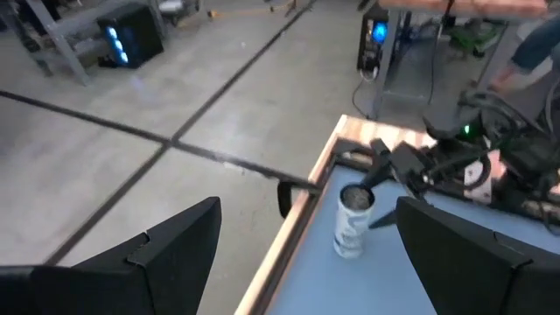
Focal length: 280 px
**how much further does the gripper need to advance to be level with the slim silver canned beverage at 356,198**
About 29.9 centimetres

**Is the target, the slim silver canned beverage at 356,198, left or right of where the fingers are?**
Right

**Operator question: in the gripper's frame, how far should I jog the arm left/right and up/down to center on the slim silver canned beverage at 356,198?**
10.4 centimetres right and 15.2 centimetres down

